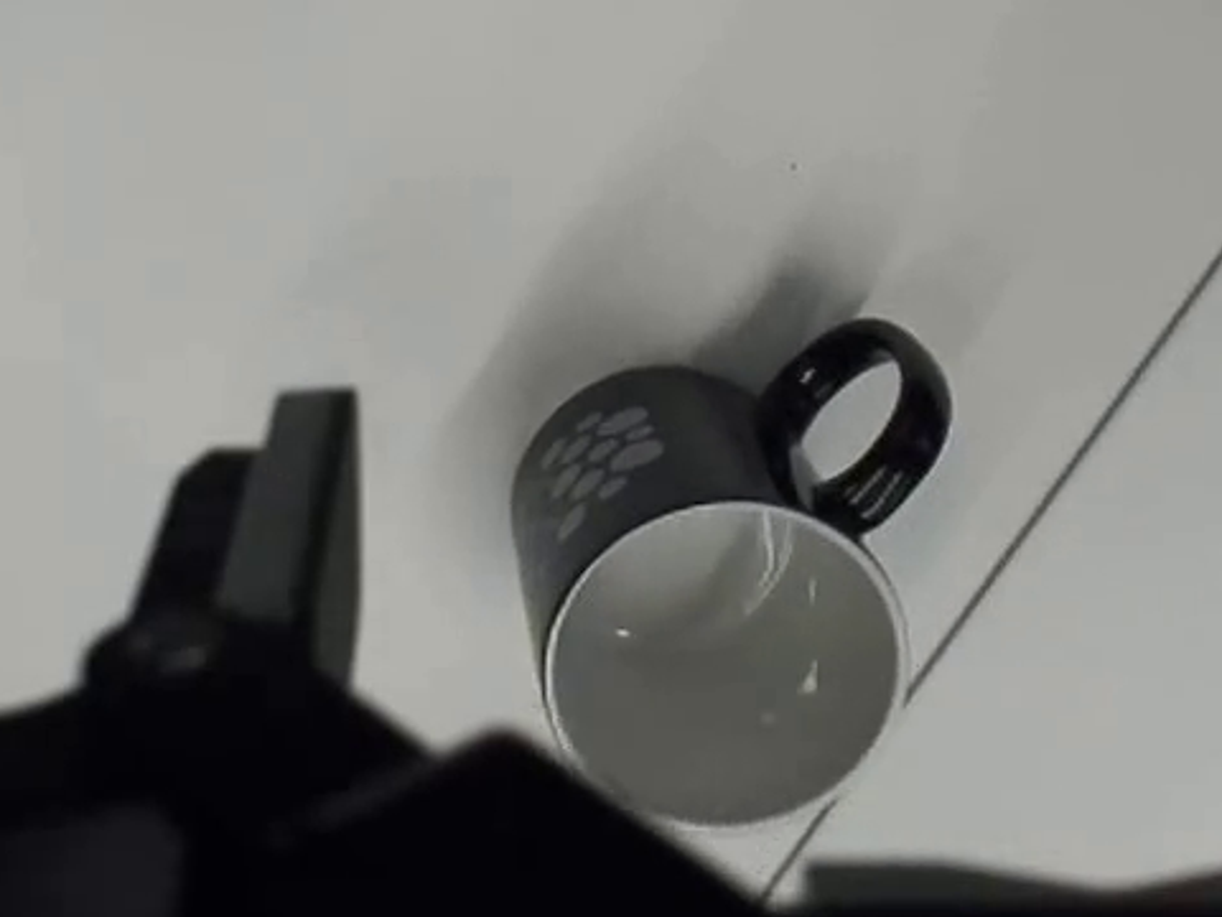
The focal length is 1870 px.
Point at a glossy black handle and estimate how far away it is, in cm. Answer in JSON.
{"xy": [869, 345], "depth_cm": 47.3}
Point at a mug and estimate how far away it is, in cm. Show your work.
Position in the image: (709, 599)
Opposite edges: (714, 375), (792, 814)
Span in the image = sqrt((792 - 714)^2 + (814 - 375)^2) = 446 px
True span: about 11.1 cm
Distance from the camera = focal length * true span / span in the image = 1870 * 11.1 / 446 = 46.5 cm
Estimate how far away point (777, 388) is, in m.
0.489
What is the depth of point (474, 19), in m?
0.479
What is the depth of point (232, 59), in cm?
47.9
